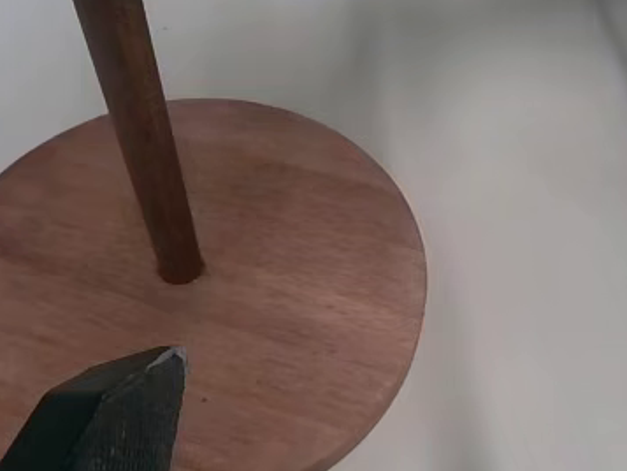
Is the spot at (422, 347) or is the spot at (418, 85) the farther one from the camera? Return JSON.
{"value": "spot at (418, 85)"}
Depth check: is the spot at (485, 255) in front of the spot at (468, 450) from the camera's point of view? Return JSON.
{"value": false}
From where this photo was taken, how far away is the spot at (490, 378), in mm? Return JSON.
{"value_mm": 192}
How much distance separates the camera from the spot at (369, 329), in mm? Return JSON.
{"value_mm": 191}
distance camera the spot at (392, 71)
In mm, please. Return JSON.
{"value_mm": 271}
how far away is the spot at (468, 450) from the spot at (485, 255)
In mm, please. Return JSON.
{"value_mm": 66}
